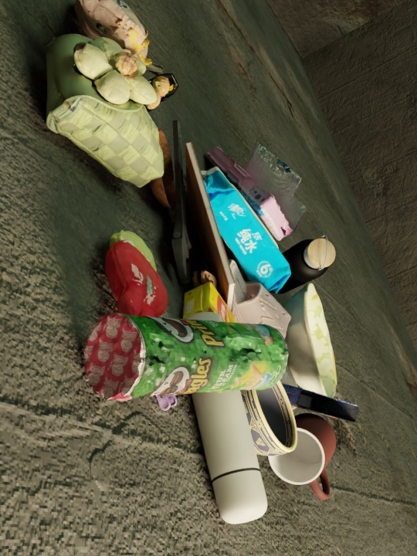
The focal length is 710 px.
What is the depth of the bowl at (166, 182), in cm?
91.3
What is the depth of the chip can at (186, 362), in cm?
67.0
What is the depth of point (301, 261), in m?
1.083
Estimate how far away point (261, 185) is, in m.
1.113
